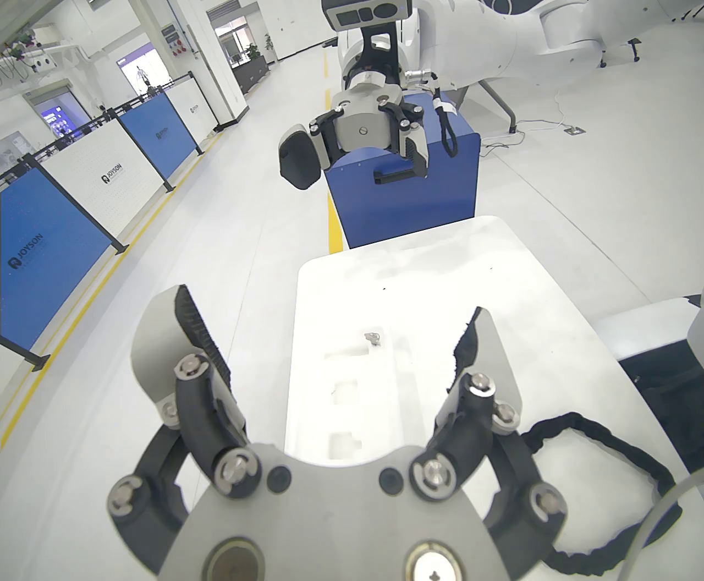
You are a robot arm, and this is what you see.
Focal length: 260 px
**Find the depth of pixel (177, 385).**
~0.077m

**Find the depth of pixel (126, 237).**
~3.041m

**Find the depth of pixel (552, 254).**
~1.328m

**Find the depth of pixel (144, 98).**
~3.625m

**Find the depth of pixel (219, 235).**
~2.455m

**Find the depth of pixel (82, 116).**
~4.434m

